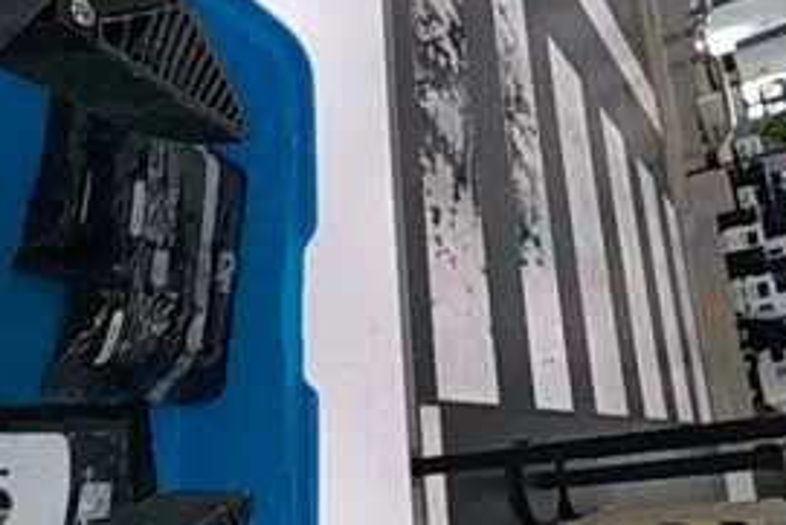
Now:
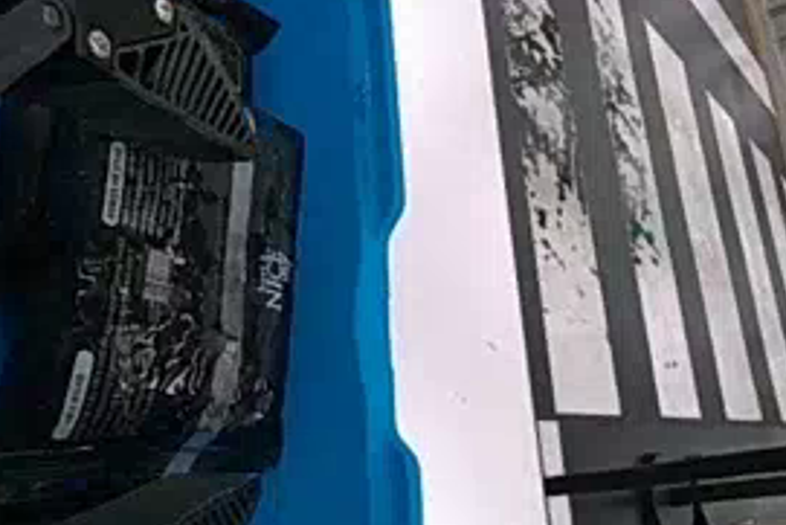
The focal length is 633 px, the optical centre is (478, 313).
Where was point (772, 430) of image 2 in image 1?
[637, 424]
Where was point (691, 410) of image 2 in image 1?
[564, 402]
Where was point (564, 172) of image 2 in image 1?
[460, 173]
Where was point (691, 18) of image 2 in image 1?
[591, 38]
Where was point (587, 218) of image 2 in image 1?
[479, 220]
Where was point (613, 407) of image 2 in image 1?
[492, 396]
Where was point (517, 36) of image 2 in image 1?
[424, 40]
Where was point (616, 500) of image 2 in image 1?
[487, 481]
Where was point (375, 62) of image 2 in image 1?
[301, 125]
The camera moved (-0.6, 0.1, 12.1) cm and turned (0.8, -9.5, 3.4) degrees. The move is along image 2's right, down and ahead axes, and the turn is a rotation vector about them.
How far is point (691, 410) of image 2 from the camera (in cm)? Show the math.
In image 1: (564, 402)
Lens distortion: small
Corrected for the turn = (564, 402) rotated by (-0.8, 9.5, -3.4) degrees = (680, 406)
Parallax in x = 680 - 691 = -11 px
Pixels from centre = 680 - 478 = 202 px
Depth = (focal length * move right - pixels from centre * move ahead) / parallax = (633 * (-0.6) - 202 * 12.1) / (-11) = (-379.8 - 2444.2) / (-11) = -2824 / (-11) = 256.7 cm
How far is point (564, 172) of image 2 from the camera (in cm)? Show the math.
In image 1: (460, 173)
Lens distortion: small
Corrected for the turn = (460, 173) rotated by (-0.8, 9.5, -3.4) degrees = (557, 179)
Parallax in x = 557 - 564 = -7 px, too small to triangulate
Estimated depth ≈ 223.5 cm
